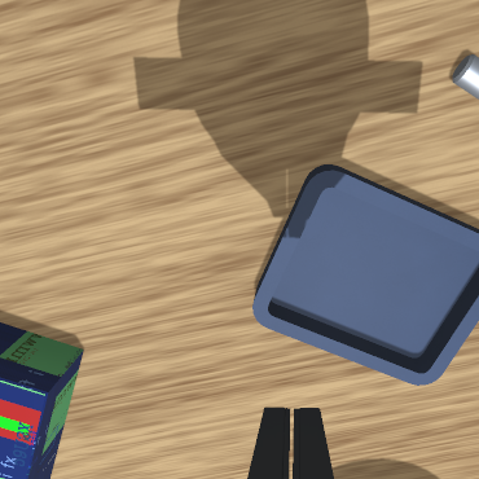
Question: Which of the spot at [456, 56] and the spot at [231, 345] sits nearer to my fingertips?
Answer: the spot at [231, 345]

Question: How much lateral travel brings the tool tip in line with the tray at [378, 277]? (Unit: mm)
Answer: 42 millimetres to the right

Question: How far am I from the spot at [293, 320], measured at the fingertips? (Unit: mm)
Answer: 110 millimetres

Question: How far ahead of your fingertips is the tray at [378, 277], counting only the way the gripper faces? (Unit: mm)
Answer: 116 millimetres

